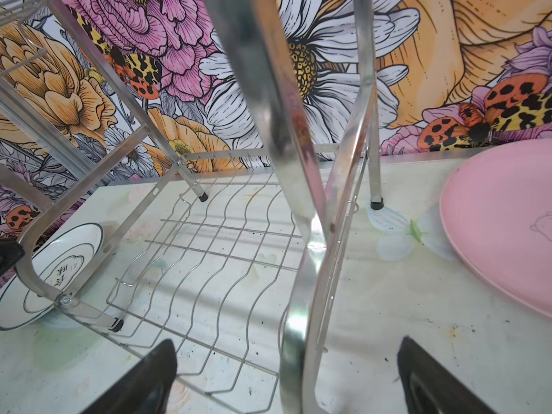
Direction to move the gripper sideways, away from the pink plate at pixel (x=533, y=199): left.
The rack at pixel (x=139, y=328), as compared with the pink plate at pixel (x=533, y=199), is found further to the left in the image.
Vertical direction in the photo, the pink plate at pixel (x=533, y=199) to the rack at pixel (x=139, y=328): down.
